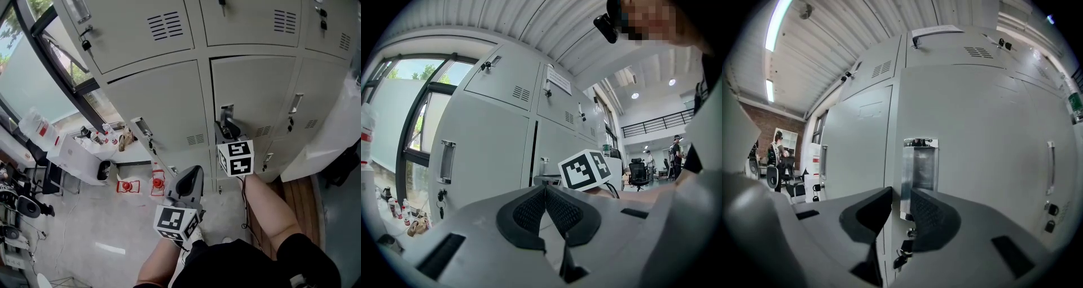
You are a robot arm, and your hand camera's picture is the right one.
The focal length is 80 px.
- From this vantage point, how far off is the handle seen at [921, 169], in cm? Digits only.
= 11.8
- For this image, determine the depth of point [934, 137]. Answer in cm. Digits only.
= 12.2
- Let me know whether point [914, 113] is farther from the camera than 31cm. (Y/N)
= N.
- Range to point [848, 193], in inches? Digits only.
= 6.5
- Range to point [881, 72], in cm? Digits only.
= 20.8
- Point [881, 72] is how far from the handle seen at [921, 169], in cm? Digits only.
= 29.1
